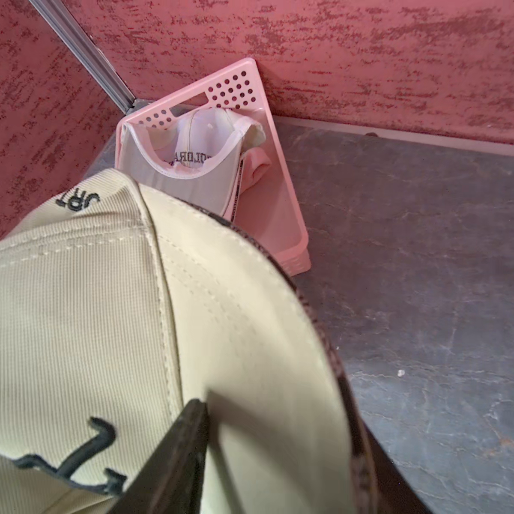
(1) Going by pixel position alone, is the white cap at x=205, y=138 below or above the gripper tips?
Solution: The white cap at x=205, y=138 appears above the gripper tips in the photo.
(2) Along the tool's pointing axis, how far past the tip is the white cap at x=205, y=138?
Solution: Roughly 420 mm.
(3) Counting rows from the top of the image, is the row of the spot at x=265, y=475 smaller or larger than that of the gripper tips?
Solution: The row number is larger for the spot at x=265, y=475.
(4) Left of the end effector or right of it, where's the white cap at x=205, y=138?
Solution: For the white cap at x=205, y=138, it's left.
